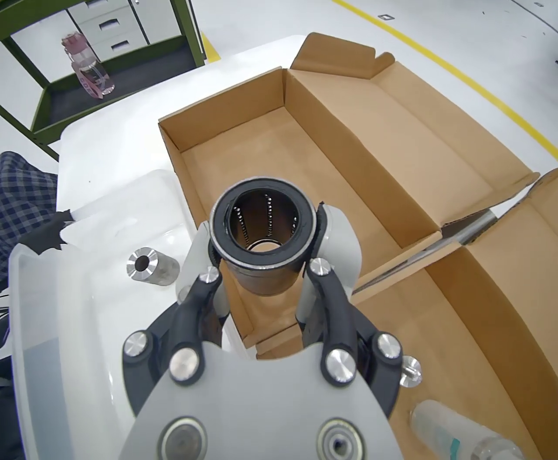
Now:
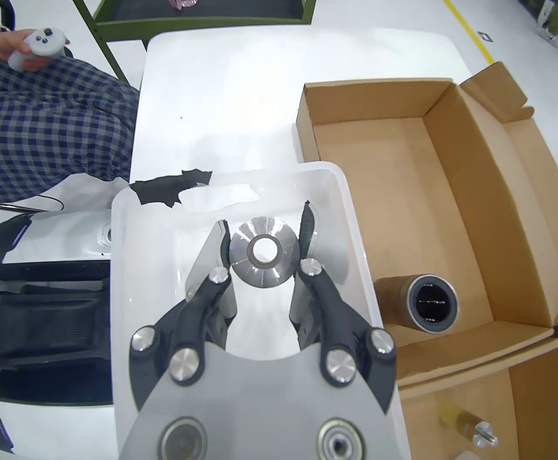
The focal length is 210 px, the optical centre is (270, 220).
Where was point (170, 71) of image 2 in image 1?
[78, 150]
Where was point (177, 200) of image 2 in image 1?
[62, 242]
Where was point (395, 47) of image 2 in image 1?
[254, 61]
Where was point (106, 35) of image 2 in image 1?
[45, 139]
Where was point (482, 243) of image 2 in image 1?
[358, 184]
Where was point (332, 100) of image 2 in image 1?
[190, 123]
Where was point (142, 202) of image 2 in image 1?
[38, 253]
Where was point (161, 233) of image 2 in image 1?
[81, 278]
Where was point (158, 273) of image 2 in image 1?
[83, 312]
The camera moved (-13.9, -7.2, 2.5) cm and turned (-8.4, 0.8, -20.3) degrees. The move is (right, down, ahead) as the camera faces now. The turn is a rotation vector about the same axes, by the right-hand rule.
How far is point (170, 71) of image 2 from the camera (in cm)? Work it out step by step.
Match in image 1: (78, 150)
Lens distortion: too large to triangulate
Depth by eye ≈ 33.1 cm
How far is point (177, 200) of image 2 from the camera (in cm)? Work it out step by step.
Match in image 1: (62, 242)
Lens distortion: too large to triangulate
Depth by eye ≈ 19.2 cm
